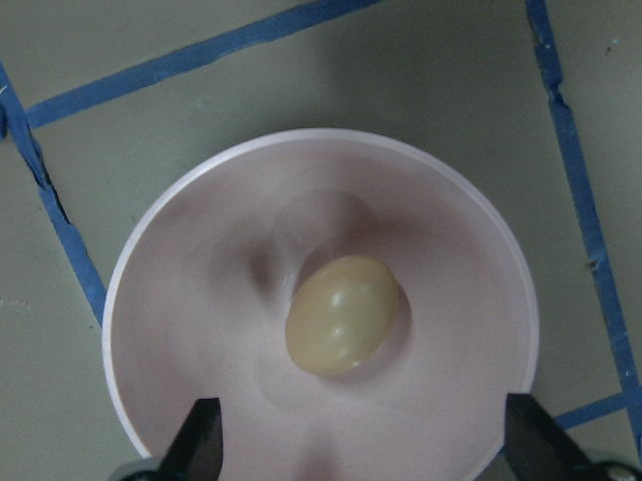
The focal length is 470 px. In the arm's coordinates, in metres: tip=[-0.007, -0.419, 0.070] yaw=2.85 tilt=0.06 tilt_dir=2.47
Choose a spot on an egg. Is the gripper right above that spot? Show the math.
Egg: pixel (342, 315)
Where the gripper would land: (349, 370)
Gap right in the image ≈ -0.003 m
Gap up in the image ≈ 0.024 m
Image right, in the arm's axes = (cos(yaw), sin(yaw)) = (cos(2.85), sin(2.85)) = (-0.958, 0.287)
Image up, in the arm's axes = (-sin(yaw), cos(yaw)) = (-0.287, -0.958)
Move = gap right × image right + gap up × image up = -0.003 × (-0.958, 0.287) + 0.024 × (-0.287, -0.958) = (-0.004, -0.024) m
Goal = tip + move = (-0.007, -0.419) + (-0.004, -0.024) = (-0.011, -0.443) m
Distance to move = √((-0.004)² + (-0.024)²) = 0.024 m
Lined up (within 0.02 m)? 0.024 ≥ 0.02, so no
